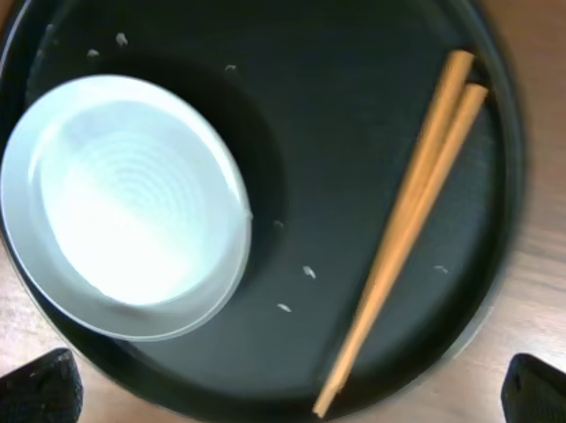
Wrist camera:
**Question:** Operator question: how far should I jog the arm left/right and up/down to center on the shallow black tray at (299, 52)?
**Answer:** Shift it 7 mm right and 48 mm up.

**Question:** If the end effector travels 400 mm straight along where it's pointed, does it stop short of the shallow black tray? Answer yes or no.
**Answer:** no

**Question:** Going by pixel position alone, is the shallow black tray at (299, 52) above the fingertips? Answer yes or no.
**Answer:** Yes.

